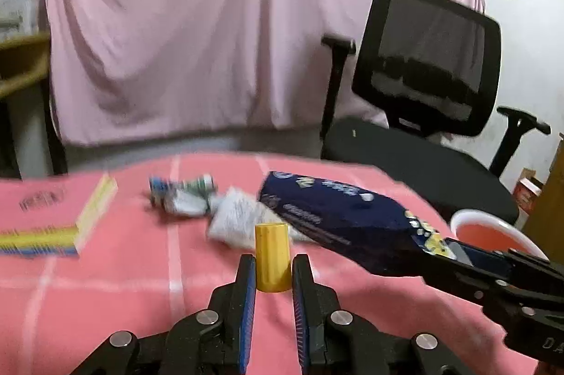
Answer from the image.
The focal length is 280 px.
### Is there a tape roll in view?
No

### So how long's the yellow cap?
2.9cm

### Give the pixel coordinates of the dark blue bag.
<339, 224>

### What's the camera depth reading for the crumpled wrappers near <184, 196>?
22.7cm

